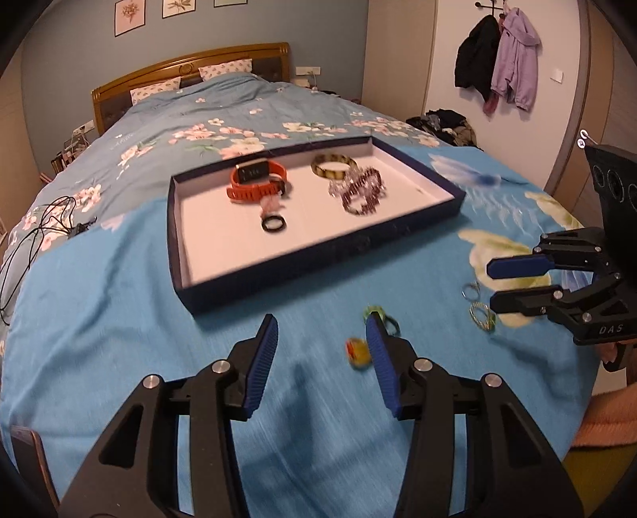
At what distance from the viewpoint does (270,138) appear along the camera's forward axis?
0.585m

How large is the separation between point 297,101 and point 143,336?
1.314m

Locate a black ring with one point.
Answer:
(274, 223)

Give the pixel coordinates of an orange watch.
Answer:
(257, 181)

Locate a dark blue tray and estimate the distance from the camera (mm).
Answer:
(319,254), 176 mm

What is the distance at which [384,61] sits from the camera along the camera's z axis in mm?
1742

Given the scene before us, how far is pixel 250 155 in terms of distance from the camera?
280 mm

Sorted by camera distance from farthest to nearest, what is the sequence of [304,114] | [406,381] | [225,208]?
[304,114] → [225,208] → [406,381]

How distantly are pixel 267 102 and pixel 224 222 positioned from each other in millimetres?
1142

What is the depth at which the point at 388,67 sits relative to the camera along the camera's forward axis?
1.735m

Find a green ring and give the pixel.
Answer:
[372, 310]

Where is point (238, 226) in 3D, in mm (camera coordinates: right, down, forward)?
(-79, -28, 223)

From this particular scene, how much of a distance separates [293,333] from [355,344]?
0.041m

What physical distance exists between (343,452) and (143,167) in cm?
61.5

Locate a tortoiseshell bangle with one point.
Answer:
(333, 165)

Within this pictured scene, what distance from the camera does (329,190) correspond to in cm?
26.9

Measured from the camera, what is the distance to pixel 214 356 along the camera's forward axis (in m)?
0.136

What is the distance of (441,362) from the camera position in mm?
138

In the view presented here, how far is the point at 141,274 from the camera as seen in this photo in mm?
173

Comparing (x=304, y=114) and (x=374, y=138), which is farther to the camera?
(x=304, y=114)

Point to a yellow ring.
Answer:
[357, 350]

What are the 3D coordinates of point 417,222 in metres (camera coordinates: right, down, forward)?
(0.092, -0.033, 0.219)

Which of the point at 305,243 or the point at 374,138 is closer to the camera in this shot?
the point at 305,243
